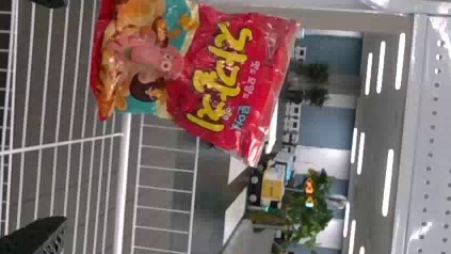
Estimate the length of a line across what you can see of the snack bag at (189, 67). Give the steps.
True size ≈ 21.1 cm
Endpoints: (95, 39), (278, 95)
Apparent size = √((278 - 95)² + (95 - 39)²) = 191 px
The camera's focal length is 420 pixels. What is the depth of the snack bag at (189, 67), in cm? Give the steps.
Distance = focal length × true size / apparent size = 420 × 21.1 / 191 = 46.4 cm
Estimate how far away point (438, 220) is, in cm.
47.8
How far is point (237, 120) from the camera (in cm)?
46.8
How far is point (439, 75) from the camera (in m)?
0.47
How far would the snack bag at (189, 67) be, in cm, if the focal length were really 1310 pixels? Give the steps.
Distance = focal length × true size / apparent size = 1310 × 21.1 / 191 = 144.7 cm
